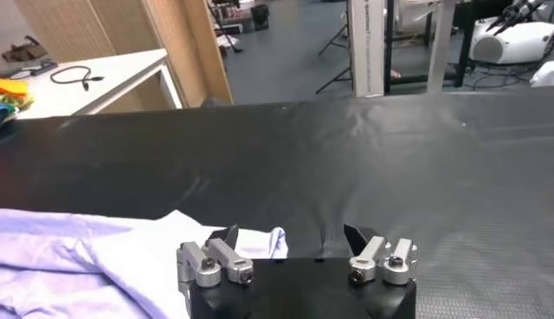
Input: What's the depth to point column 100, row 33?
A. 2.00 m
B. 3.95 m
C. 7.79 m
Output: A
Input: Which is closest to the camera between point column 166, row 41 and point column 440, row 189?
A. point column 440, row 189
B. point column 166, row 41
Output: A
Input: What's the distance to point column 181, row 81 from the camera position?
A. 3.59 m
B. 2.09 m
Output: B
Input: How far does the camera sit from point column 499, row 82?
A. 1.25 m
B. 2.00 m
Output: B
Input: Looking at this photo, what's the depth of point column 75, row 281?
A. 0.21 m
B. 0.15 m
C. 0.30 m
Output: C
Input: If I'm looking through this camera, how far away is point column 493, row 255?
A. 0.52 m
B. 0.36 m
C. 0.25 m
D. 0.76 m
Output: C
